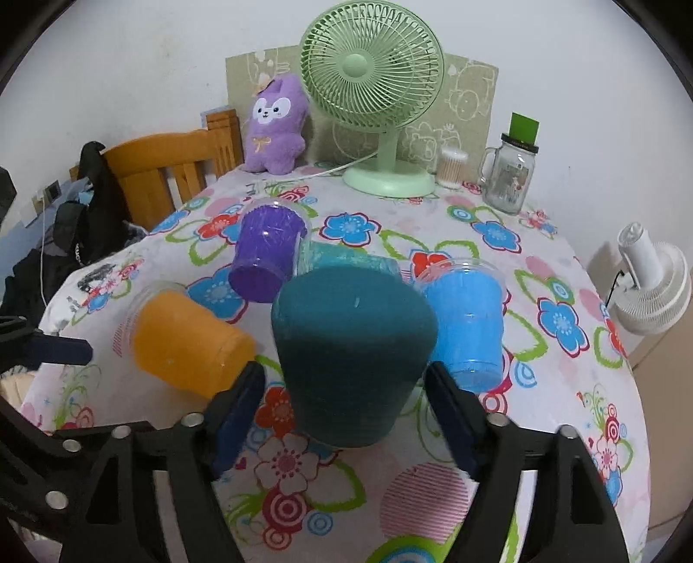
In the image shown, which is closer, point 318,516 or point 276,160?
point 318,516

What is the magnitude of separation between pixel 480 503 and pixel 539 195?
2.241 ft

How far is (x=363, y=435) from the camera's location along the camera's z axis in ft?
0.40

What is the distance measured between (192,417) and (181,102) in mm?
788

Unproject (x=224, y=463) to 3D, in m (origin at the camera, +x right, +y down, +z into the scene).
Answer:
(-0.037, 0.052, 0.065)

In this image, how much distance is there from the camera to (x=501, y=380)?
0.14 meters

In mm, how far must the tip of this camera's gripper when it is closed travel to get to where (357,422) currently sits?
28

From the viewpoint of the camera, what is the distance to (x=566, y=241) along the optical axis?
1.180 ft

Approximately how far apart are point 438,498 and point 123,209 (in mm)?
1135

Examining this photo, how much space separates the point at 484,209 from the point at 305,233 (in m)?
0.34

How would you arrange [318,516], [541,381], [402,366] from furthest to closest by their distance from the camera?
[541,381]
[318,516]
[402,366]

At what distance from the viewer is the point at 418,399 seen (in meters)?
0.18

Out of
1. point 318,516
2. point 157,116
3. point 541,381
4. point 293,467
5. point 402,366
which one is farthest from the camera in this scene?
point 157,116

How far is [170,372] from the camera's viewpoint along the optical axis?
0.14 meters

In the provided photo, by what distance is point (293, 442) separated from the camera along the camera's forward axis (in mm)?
154

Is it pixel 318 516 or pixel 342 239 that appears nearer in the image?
pixel 318 516

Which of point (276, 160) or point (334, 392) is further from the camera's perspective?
point (276, 160)

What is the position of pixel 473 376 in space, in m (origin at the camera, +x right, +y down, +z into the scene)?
(0.078, 0.049, 0.144)

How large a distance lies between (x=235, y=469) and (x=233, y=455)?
0.09m

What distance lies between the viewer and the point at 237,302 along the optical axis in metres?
0.24

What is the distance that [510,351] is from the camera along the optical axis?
202mm

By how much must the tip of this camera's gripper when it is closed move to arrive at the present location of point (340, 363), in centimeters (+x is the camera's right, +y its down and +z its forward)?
(-0.2, -1.4, -4.3)

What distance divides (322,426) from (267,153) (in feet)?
1.66

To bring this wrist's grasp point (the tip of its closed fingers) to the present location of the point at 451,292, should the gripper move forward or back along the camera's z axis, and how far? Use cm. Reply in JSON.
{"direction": "forward", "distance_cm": 4.0}

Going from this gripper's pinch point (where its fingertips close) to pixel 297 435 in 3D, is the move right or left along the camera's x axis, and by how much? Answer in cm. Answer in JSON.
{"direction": "left", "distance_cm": 3.2}

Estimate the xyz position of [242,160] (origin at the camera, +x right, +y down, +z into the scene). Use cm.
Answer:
(-25.4, -33.9, 57.1)

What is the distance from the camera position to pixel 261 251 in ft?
0.69
